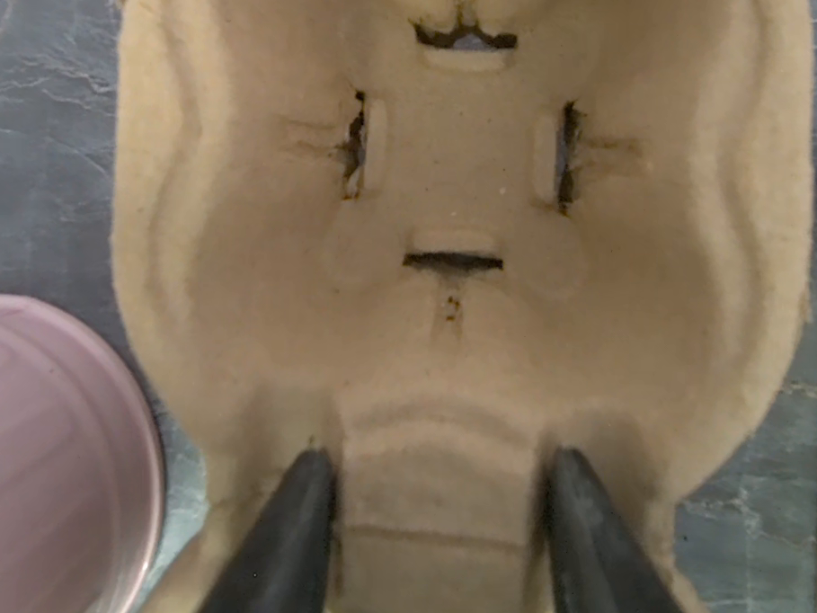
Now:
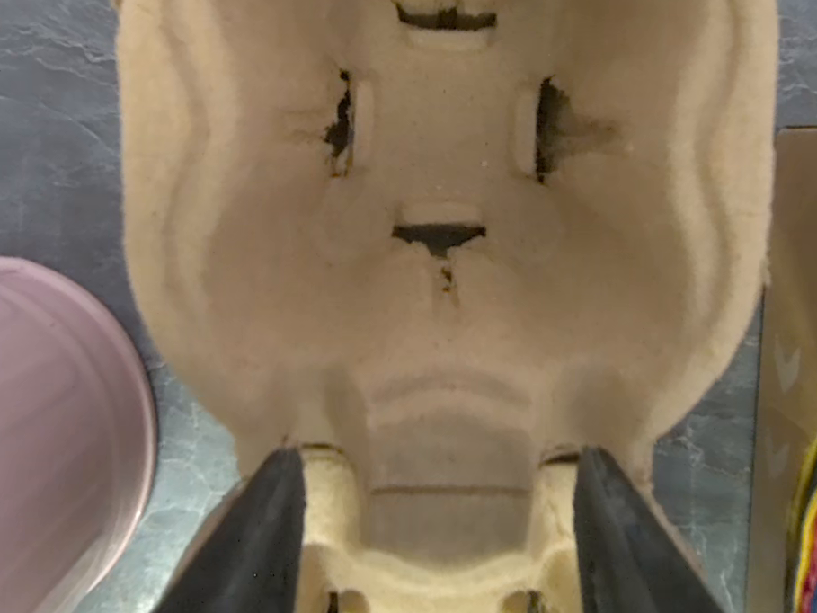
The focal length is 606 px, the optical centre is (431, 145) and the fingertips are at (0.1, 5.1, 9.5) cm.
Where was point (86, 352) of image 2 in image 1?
[87, 398]
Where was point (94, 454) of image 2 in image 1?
[93, 508]
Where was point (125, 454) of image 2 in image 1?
[126, 506]
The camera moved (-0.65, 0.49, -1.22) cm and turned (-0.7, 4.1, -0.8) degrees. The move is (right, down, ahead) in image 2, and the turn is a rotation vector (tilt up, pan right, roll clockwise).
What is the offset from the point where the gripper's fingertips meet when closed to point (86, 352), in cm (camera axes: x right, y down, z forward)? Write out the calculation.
Same point in image 1: (87, 398)
Lens distortion: small
With the camera's turn undone = (87, 398) rotated by (0.7, -4.1, 0.8) degrees = (25, 395)
Disparity in x = 25 − 86 = -61 px
Pixels from centre = 25 − 431 = -406 px
Depth = (focal length × move right − pixels from centre × move ahead) / disparity = (606 × (-0.65) − (-406) × (-1.22)) / (-61) = (-393.9 − 495.32) / (-61) = -889.22 / (-61) = 14.6 cm
Right of the camera ≈ -8.3 cm
Down from the camera ≈ 4.7 cm
Offset = (right, down, depth) − fingertips = (-8.3, 4.7, 14.6) − (0.1, 5.1, 9.5) = (-8.4, -0.4, 5.1) cm
If I closed now, would that point be between the fingertips? no
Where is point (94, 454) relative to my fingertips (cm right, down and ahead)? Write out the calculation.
Same point in image 1: (93, 508)
Lens distortion: small
With the camera's turn undone = (93, 508) rotated by (0.7, -4.1, 0.8) degrees = (31, 509)
Disparity in x = 31 − 94 = -63 px
Pixels from centre = 31 − 431 = -400 px
Depth = (focal length × move right − pixels from centre × move ahead) / disparity = (606 × (-0.65) − (-400) × (-1.22)) / (-63) = (-393.9 − 488) / (-63) = -881.9 / (-63) = 14.0 cm
Right of the camera ≈ -7.8 cm
Down from the camera ≈ 6.7 cm
Offset = (right, down, depth) − fingertips = (-7.8, 6.7, 14.0) − (0.1, 5.1, 9.5) = (-7.9, 1.6, 4.5) cm
If I closed now, would that point be between the fingertips? no
